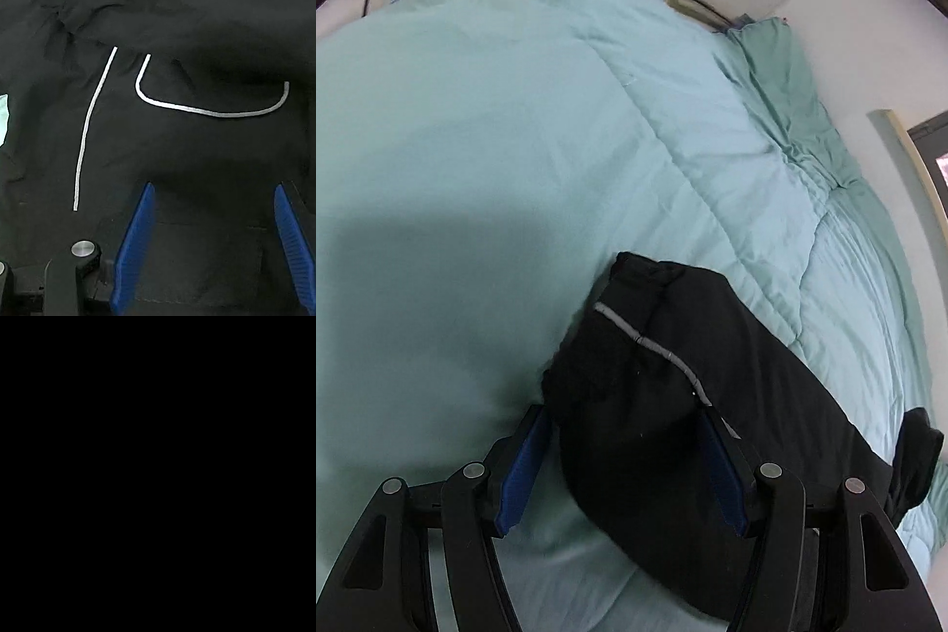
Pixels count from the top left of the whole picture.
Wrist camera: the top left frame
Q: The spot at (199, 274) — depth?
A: The range from the camera to the spot at (199, 274) is 0.190 m.
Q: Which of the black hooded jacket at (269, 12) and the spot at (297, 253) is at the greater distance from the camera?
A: Comparing the spot at (297, 253) and the black hooded jacket at (269, 12), the more distant object is the black hooded jacket at (269, 12).
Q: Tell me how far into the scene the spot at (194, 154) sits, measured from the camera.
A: By my estimate, the spot at (194, 154) is 0.190 m from the camera.
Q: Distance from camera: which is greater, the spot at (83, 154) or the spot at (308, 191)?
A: Between the spot at (308, 191) and the spot at (83, 154), the one that lies farther from the camera is the spot at (83, 154).
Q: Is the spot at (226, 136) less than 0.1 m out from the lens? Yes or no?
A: no
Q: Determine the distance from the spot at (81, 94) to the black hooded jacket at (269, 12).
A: The spot at (81, 94) and the black hooded jacket at (269, 12) sit about 0.136 m from each other.
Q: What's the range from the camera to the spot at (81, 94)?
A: From the lens, the spot at (81, 94) is about 0.209 m away.
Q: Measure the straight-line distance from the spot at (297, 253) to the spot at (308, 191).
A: Straight-line distance, the spot at (297, 253) to the spot at (308, 191): 0.107 m.
